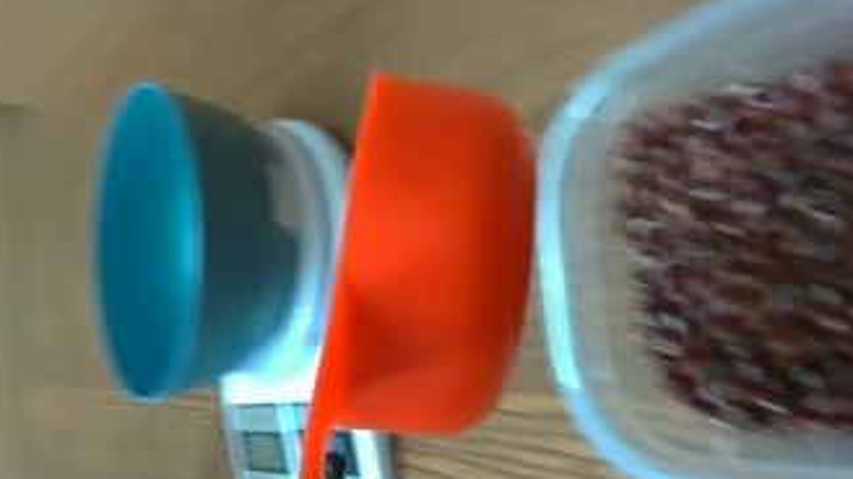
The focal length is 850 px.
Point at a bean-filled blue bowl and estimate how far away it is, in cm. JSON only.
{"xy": [154, 269], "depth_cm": 52.6}
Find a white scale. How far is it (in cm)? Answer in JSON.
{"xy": [269, 386], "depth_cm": 49.2}
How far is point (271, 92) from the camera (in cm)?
54.3
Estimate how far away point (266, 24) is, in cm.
55.2
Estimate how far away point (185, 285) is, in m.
0.53
